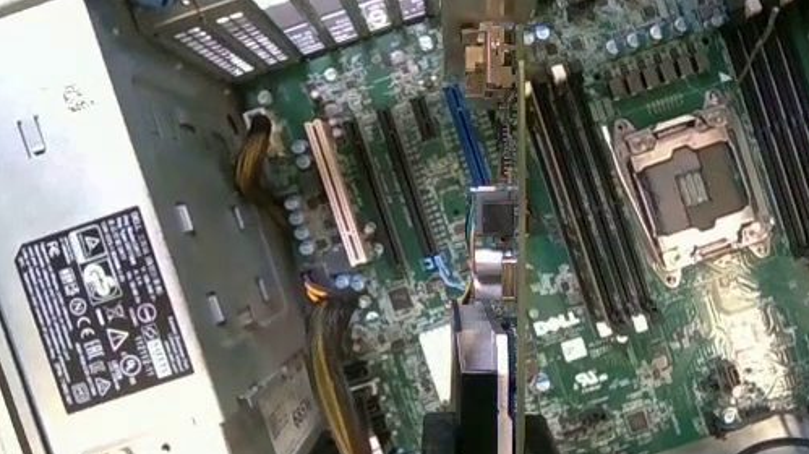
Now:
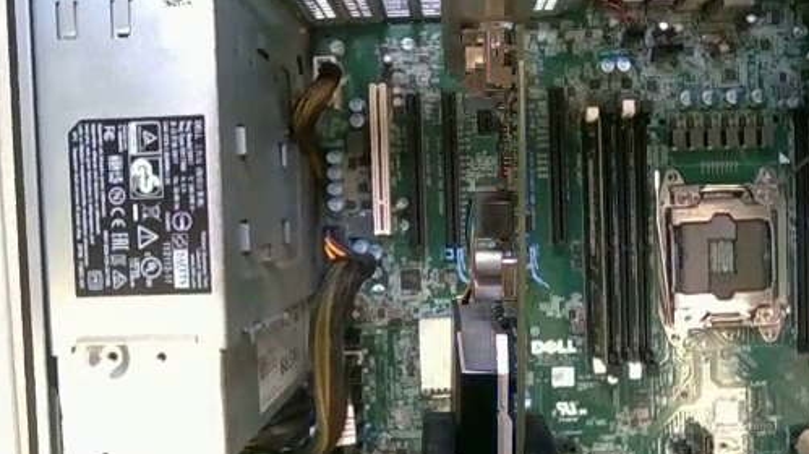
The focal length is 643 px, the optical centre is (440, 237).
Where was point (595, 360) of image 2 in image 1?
[599, 325]
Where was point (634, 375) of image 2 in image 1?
[641, 328]
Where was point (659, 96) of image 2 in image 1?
[586, 53]
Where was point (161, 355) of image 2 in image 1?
[164, 446]
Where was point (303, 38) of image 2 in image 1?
[230, 98]
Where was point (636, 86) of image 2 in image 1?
[561, 50]
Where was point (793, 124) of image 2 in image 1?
[724, 41]
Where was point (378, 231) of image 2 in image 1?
[354, 261]
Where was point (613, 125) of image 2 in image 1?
[550, 94]
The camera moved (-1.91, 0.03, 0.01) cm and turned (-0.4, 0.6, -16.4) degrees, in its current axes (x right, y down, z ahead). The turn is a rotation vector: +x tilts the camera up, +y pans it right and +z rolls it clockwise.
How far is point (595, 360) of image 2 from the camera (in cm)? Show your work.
Match in image 1: (599, 325)
Lens distortion: small
With the camera's turn undone = (599, 325) rotated by (0.4, -0.6, 16.4) degrees = (561, 360)
Disparity in x = 561 - 595 = -34 px
Pixels from centre = 561 - 440 = 121 px
Depth = (focal length * move right - pixels from centre * move ahead) / disparity = (643 * (-1.91) - 121 * 0.01) / (-34) = (-1228.13 - 1.21) / (-34) = -1229.34 / (-34) = 36.2 cm
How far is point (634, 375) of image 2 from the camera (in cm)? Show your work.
Match in image 1: (641, 328)
Lens distortion: small
With the camera's turn undone = (641, 328) rotated by (0.4, -0.6, 16.4) degrees = (600, 375)
Disparity in x = 600 - 634 = -34 px
Pixels from centre = 600 - 440 = 160 px
Depth = (focal length * move right - pixels from centre * move ahead) / disparity = (643 * (-1.91) - 160 * 0.01) / (-34) = (-1228.13 - 1.6) / (-34) = -1229.73 / (-34) = 36.2 cm
